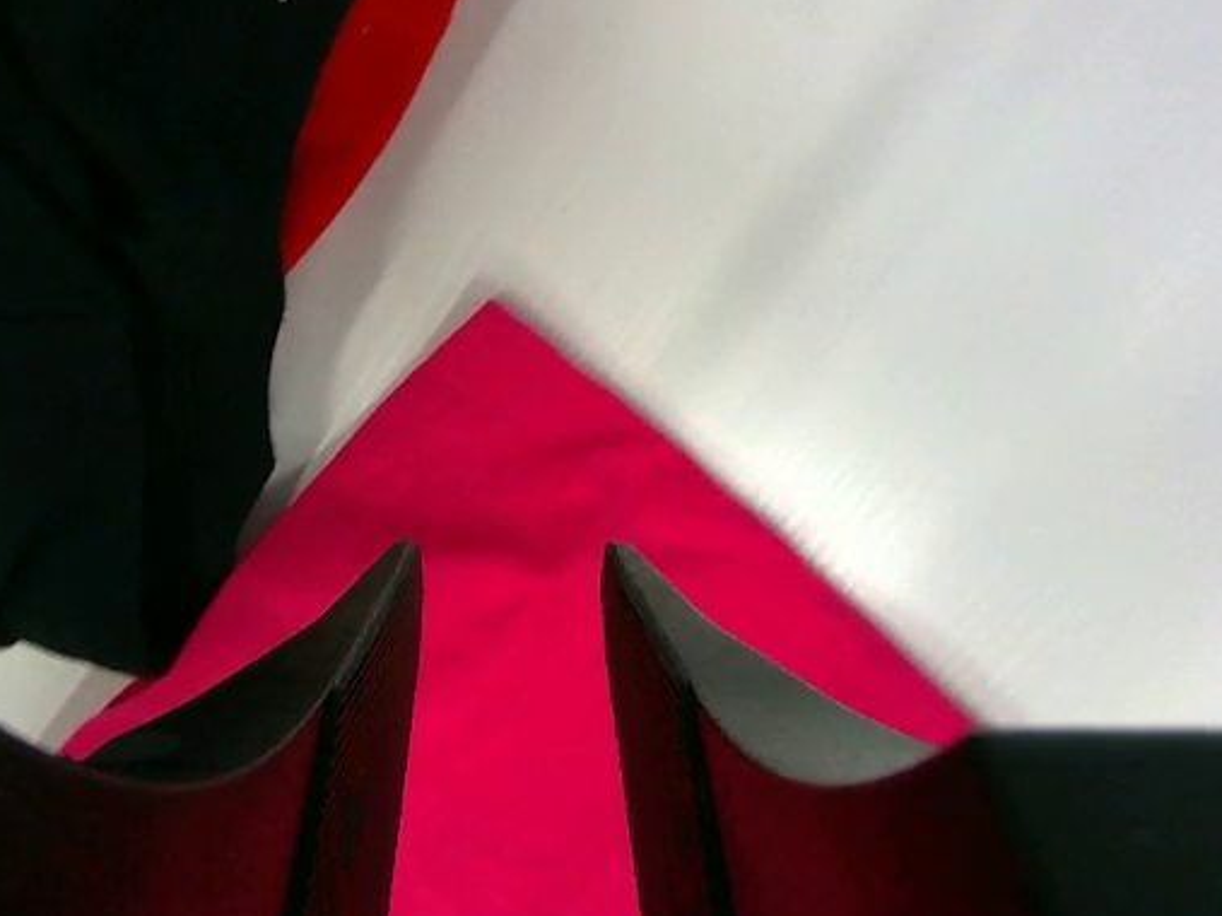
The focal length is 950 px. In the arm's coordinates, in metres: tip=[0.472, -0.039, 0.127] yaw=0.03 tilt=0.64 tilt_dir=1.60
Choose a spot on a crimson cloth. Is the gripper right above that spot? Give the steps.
Crimson cloth: pixel (504, 459)
Spot straight below the gripper: (512, 427)
Gap right in the image ≈ -0.002 m
Gap up in the image ≈ -0.009 m
Image right, in the arm's axes = (cos(yaw), sin(yaw)) = (cos(0.03), sin(0.03)) = (1.000, 0.030)
Image up, in the arm's axes = (-sin(yaw), cos(yaw)) = (-0.030, 1.000)
Move = gap right × image right + gap up × image up = -0.002 × (1.000, 0.030) + (-0.009) × (-0.030, 1.000) = (-0.002, -0.009) m
Target = tip + move = (0.472, -0.039) + (-0.002, -0.009) = (0.470, -0.048) m
Distance to move = √((-0.002)² + (-0.009)²) = 0.009 m
Lined up (within 0.02 m)? 0.009 < 0.02, so yes
